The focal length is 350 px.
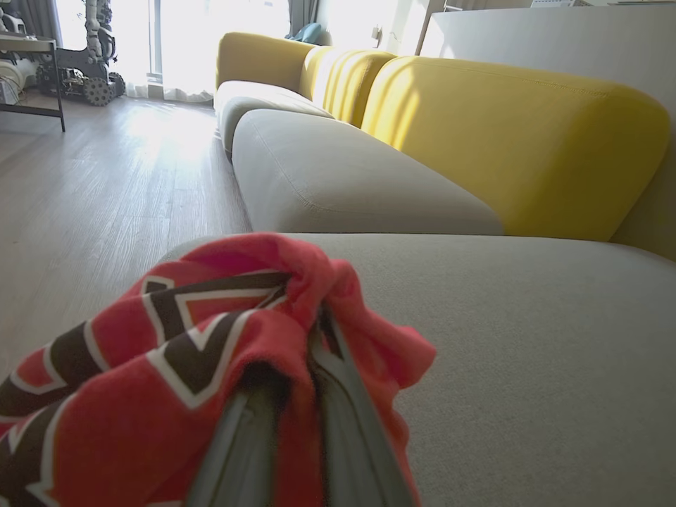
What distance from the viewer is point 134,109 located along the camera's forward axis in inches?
106.83

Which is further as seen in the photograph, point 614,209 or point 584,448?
point 614,209

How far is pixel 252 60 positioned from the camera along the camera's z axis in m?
2.59

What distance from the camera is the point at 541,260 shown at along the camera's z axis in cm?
62.7

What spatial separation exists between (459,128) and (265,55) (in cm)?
206.5

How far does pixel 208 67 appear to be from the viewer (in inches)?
130.17

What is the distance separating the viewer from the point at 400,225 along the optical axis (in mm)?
772

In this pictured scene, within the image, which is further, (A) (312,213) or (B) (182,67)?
(B) (182,67)

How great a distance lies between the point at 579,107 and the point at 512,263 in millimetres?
476

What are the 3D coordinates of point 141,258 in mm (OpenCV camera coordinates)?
(-588, 17, 989)

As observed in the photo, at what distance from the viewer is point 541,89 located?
2.947 feet

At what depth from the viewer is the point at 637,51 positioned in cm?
98.7

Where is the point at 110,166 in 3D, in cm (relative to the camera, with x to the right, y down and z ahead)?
(-108.6, -41.7, 155.5)

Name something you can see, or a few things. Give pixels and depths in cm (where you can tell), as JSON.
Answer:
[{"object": "sofa cushion", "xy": [551, 366], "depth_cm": 37.7}, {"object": "jersey", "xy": [158, 366]}]

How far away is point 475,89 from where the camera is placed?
1.08m

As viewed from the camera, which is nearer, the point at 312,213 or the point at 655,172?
the point at 312,213

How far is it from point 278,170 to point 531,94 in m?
0.66

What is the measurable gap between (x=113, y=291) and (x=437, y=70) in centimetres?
126.2
